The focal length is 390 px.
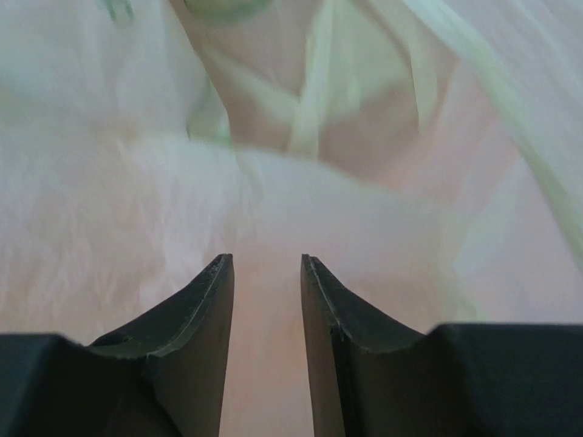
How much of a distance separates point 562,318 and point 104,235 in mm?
378

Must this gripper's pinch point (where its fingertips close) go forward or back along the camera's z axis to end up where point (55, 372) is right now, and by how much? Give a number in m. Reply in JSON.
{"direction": "back", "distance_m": 0.118}

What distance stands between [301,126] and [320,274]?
141 mm

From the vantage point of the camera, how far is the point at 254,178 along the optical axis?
24.0 centimetres

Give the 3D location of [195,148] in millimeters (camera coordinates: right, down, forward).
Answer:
(-57, -41, 228)

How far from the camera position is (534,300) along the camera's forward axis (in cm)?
33.8

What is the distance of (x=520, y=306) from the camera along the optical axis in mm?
336

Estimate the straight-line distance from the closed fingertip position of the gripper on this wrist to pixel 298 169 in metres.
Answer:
0.110

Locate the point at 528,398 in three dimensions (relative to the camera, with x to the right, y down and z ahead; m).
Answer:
(0.018, 0.014, 0.032)

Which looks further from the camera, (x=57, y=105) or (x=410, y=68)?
(x=410, y=68)

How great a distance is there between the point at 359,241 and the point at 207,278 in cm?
17.0

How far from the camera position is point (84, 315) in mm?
229

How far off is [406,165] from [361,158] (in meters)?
0.034

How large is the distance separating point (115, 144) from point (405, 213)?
0.193 m

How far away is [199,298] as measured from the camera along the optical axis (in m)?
0.097

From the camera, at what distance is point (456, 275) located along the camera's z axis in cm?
30.2

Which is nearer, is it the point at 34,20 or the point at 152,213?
the point at 34,20

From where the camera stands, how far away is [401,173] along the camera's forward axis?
0.268 meters

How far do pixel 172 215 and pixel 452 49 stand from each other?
20.1cm

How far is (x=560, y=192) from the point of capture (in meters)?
0.304

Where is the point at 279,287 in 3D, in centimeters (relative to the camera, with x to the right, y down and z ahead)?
(-0.8, 4.5, 25.5)

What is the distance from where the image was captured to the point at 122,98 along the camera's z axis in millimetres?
208

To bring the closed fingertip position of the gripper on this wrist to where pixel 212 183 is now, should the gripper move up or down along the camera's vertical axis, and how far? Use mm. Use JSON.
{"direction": "up", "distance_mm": 38}

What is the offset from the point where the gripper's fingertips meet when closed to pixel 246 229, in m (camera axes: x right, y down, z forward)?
(-0.018, -0.010, 0.098)

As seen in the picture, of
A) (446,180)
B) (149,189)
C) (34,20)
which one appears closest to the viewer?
(34,20)

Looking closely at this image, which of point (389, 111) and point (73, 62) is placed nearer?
point (73, 62)

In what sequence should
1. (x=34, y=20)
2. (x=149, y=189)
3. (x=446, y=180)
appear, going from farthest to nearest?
(x=446, y=180) > (x=149, y=189) > (x=34, y=20)
